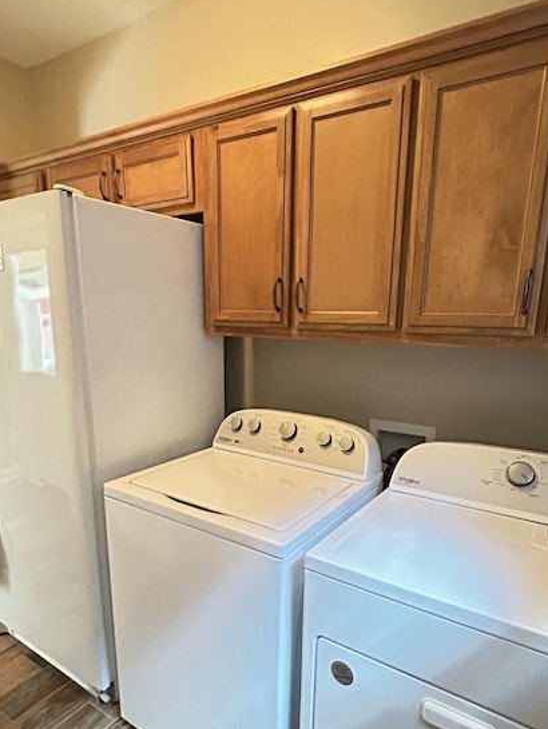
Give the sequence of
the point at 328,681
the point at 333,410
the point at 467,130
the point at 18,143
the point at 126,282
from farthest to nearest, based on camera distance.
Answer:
1. the point at 18,143
2. the point at 333,410
3. the point at 126,282
4. the point at 467,130
5. the point at 328,681

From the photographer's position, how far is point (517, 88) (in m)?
1.25

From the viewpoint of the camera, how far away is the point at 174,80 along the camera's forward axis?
2295 mm

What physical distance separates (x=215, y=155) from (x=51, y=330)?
0.83 metres

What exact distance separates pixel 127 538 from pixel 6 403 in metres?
0.68

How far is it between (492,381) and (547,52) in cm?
88

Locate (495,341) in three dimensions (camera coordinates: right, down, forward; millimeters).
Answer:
(596, -51, 1301)

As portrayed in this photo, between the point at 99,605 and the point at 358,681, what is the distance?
100 centimetres

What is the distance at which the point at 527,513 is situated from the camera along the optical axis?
126 centimetres

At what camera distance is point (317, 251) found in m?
1.58

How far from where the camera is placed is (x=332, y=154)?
1528 mm

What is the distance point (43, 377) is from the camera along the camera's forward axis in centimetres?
153

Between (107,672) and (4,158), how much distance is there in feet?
8.83

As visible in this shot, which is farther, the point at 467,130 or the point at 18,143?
the point at 18,143

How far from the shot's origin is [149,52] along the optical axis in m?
2.38

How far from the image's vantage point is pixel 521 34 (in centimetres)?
124

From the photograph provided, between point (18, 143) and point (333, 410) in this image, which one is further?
point (18, 143)

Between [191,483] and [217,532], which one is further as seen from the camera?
[191,483]

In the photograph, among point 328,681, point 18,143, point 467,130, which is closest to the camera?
point 328,681

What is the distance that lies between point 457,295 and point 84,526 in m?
1.36

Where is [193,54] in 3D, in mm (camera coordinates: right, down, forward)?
(-342, -1286, 2217)

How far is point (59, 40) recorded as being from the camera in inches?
103

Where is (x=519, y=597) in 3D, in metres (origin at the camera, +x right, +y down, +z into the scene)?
(0.48, 0.46, 0.87)
